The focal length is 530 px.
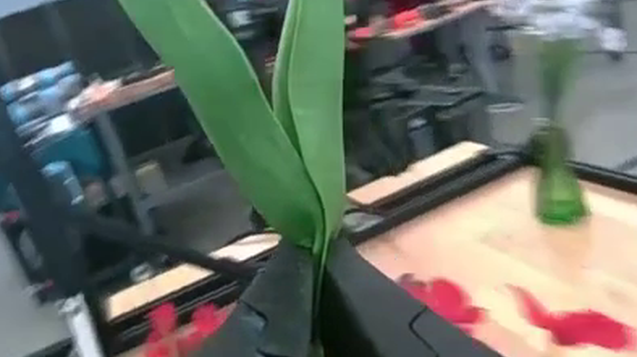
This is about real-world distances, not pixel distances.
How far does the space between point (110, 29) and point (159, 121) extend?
5.161 ft

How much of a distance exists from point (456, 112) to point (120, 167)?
5.585 feet

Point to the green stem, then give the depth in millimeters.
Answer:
[319, 226], 105 millimeters

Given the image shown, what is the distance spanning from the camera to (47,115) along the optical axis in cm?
245.2

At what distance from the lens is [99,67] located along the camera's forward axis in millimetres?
4229

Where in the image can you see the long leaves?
(232, 83)

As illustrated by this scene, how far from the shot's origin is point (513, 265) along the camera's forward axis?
0.67m

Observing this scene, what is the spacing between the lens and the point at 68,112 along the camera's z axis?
2513 millimetres

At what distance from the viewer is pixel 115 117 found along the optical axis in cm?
279.4

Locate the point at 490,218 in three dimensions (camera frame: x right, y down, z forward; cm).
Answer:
(24.6, 5.8, 78.5)

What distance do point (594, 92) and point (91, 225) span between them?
143.57 inches

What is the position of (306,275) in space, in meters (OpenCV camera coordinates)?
(-0.002, 0.016, 0.085)

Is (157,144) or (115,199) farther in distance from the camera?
(157,144)

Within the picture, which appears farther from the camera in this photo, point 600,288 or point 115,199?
point 115,199

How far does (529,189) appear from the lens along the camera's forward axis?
83.5 cm

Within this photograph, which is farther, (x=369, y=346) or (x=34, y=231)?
(x=34, y=231)

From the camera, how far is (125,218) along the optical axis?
2739 millimetres

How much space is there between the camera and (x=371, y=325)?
0.231 feet

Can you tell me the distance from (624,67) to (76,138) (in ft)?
12.02
